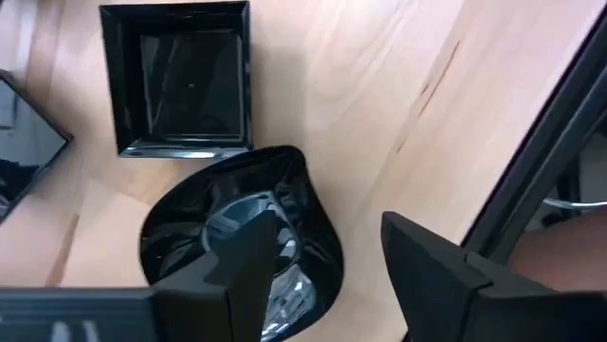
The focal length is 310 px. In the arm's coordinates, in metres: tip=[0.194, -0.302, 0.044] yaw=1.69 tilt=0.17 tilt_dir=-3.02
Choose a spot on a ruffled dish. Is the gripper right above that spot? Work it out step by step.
Ruffled dish: at (180, 223)
Spot straight below the gripper: (326, 196)
Offset right in the image: about -0.063 m
Offset up in the image: about -0.006 m
Image right, in the arm's axes = (cos(yaw), sin(yaw)) = (cos(1.69), sin(1.69)) = (-0.119, 0.993)
Image up, in the arm's axes = (-sin(yaw), cos(yaw)) = (-0.993, -0.119)
Move = offset right * image right + offset up * image up = -0.063 * (-0.119, 0.993) + (-0.006) * (-0.993, -0.119) = (0.013, -0.062) m
Goal = tip + move = (0.194, -0.302) + (0.013, -0.062) = (0.207, -0.364) m
Distance to move = sqrt(0.013^2 + (-0.062)^2) = 0.063 m
Lined up (within 0.02 m)? 0.063 >= 0.02, so no
